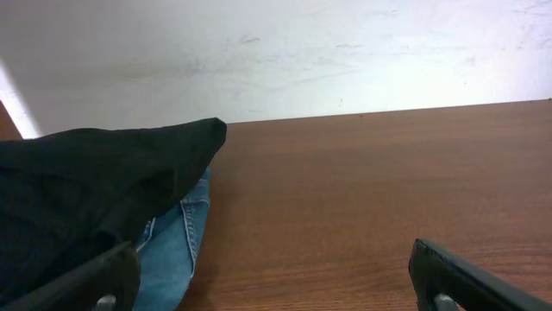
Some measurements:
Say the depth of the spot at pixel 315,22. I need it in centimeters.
52.6 cm

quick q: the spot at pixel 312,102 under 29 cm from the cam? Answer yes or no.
no

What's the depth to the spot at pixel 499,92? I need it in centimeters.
60.5 cm

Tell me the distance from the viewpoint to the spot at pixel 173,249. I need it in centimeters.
27.6 cm

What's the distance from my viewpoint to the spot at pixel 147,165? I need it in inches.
11.5 in

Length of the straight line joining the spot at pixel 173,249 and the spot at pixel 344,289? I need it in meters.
0.169 m

